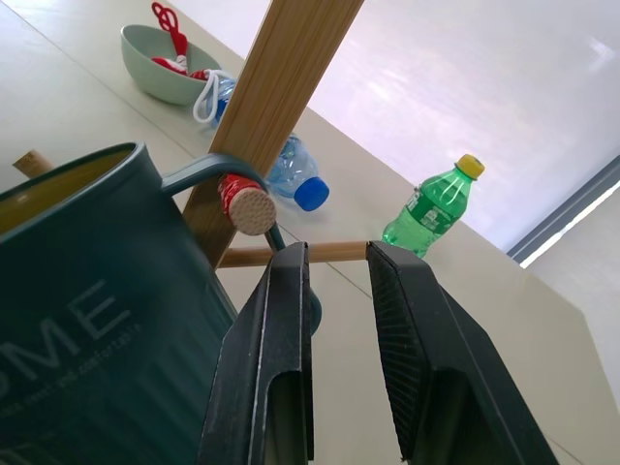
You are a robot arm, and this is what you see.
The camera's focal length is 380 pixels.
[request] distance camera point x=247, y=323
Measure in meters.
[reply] From the viewpoint of this photo, point x=247, y=323 is 0.068 meters away.
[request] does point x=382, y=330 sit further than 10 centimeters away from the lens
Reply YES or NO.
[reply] NO
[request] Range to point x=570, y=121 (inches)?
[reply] Point x=570, y=121 lies at roughly 29.3 inches from the camera.
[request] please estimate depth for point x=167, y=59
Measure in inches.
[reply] Point x=167, y=59 sits 17.8 inches from the camera.
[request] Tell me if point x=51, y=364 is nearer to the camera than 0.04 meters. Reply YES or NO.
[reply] NO
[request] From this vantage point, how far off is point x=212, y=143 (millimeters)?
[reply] The camera is separated from point x=212, y=143 by 148 millimeters.
